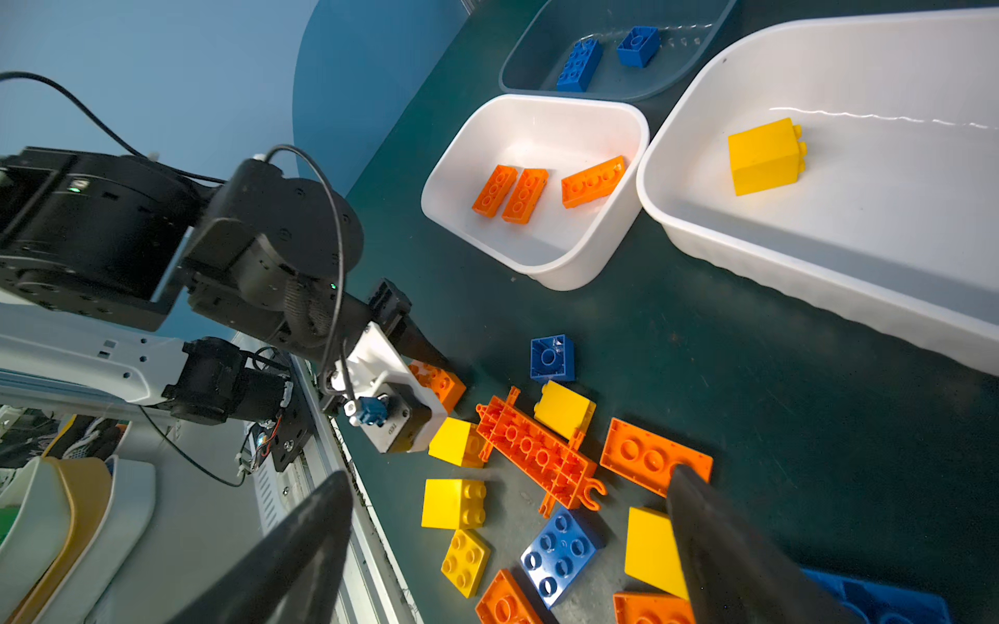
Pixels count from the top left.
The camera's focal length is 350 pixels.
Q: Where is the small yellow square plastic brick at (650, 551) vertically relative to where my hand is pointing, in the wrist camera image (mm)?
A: Offset is 127 mm down.
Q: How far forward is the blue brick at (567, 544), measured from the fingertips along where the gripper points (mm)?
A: About 73 mm.
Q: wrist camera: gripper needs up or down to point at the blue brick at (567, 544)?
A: Down, in the camera frame.
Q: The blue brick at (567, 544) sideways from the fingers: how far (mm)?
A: It comes to 45 mm to the right.
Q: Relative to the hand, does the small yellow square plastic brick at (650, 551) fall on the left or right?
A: Should be right.
